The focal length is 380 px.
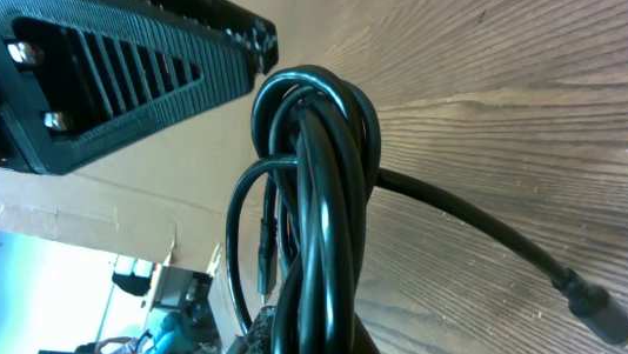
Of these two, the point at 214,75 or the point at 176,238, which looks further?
the point at 176,238

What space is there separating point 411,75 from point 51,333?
11.219 feet

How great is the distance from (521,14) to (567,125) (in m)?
0.10

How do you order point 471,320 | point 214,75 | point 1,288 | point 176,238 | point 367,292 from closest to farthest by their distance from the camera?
point 214,75, point 471,320, point 367,292, point 176,238, point 1,288

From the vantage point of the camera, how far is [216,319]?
77.7cm

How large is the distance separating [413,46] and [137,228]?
27.35 inches

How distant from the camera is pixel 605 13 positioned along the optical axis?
0.21 meters

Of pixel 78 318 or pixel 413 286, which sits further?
pixel 78 318

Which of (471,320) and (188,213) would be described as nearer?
(471,320)

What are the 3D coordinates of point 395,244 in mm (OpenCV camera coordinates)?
(70, 57, 322)

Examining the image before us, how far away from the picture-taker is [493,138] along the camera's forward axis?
25.9cm

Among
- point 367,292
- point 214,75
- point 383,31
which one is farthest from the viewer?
point 383,31

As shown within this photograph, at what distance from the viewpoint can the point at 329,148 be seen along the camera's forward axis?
0.267 feet

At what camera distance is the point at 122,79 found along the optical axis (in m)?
0.12

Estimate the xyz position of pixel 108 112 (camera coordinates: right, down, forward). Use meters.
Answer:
(-0.066, -0.021, 0.125)

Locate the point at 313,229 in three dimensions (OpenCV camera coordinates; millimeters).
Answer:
(0, 10, 73)

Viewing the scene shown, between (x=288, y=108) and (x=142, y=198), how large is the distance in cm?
80.2

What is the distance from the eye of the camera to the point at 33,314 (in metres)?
2.78

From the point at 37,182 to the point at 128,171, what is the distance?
16.3 cm

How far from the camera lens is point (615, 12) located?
0.680 ft

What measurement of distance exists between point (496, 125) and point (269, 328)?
23.6cm

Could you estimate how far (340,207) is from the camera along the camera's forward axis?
0.246ft

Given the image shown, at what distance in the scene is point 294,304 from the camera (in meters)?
0.07
